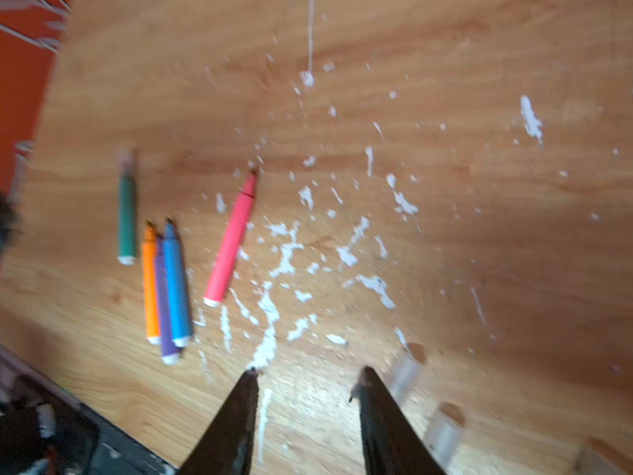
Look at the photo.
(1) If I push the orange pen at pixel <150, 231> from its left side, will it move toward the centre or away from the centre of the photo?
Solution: toward the centre
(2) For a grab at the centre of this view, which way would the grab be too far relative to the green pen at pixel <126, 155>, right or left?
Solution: right
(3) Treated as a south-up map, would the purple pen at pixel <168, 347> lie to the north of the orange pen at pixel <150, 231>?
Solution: yes
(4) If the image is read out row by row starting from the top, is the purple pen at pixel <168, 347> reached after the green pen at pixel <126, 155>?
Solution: yes
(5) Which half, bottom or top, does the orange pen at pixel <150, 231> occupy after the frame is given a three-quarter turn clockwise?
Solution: bottom
